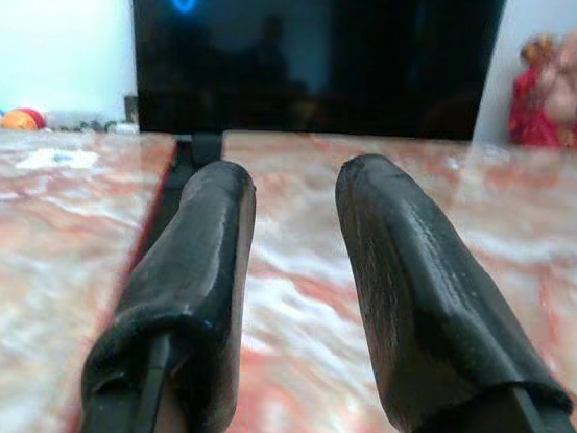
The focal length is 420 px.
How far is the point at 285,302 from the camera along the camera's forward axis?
293 millimetres

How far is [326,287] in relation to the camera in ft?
1.03

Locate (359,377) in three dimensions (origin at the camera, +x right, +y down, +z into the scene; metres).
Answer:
(0.039, 0.089, 0.233)

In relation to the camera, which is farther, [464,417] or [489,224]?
[489,224]

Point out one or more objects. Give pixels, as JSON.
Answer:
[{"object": "dark screen", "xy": [314, 44]}]

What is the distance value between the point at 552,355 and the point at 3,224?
1.481 ft

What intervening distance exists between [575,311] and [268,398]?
0.25 m

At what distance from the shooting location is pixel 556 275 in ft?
1.20

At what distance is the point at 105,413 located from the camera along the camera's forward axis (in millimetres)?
60

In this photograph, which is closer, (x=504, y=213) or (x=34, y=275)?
(x=34, y=275)

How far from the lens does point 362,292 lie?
86 millimetres

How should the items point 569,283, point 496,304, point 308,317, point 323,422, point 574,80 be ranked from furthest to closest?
point 574,80 → point 569,283 → point 308,317 → point 323,422 → point 496,304

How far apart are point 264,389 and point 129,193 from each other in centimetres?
33.1

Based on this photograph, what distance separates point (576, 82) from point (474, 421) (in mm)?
1507

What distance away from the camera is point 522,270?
1.212ft

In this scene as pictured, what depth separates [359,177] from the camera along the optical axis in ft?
0.29

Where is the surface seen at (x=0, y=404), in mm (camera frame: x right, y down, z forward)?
(-140, 92, 203)

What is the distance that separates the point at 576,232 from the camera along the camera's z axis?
1.487 feet
